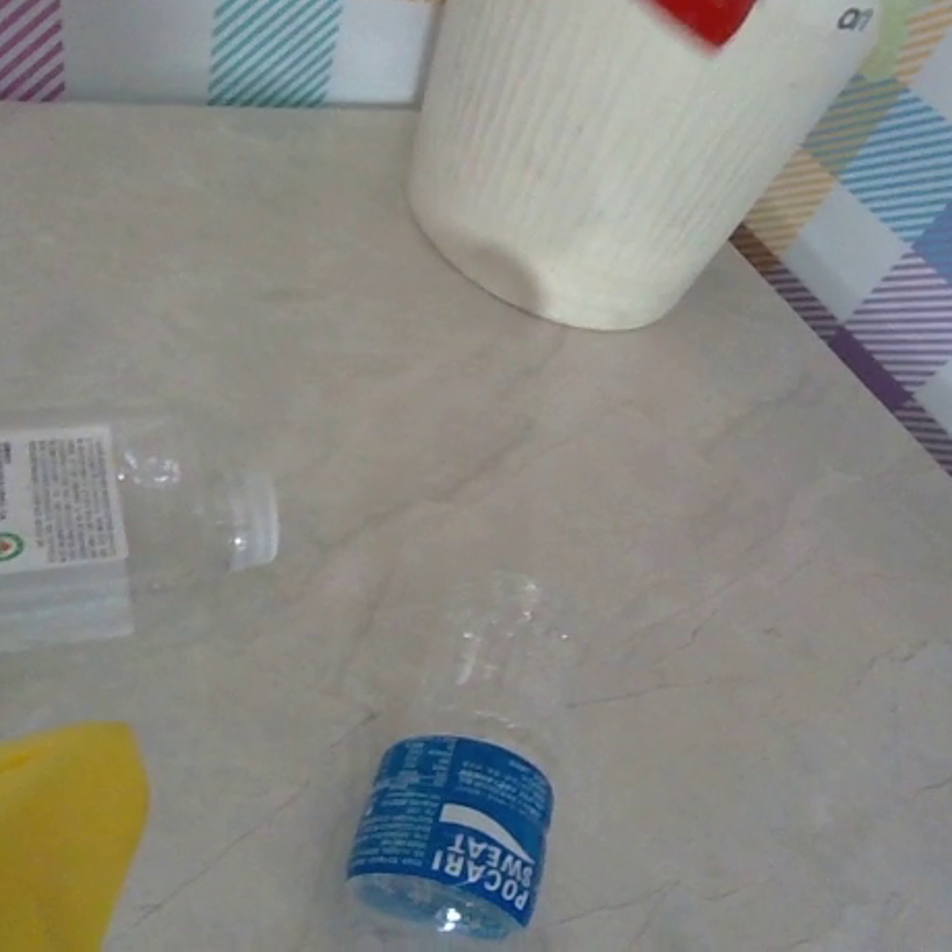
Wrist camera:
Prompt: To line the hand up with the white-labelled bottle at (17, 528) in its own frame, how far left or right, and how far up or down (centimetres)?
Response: left by 17.5 centimetres and down by 6.6 centimetres

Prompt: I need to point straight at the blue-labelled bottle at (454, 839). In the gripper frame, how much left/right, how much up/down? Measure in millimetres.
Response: left by 28 millimetres and down by 141 millimetres

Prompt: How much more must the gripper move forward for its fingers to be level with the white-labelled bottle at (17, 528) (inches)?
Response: ~6.4 inches

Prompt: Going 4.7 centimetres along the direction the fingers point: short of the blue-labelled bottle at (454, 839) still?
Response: yes

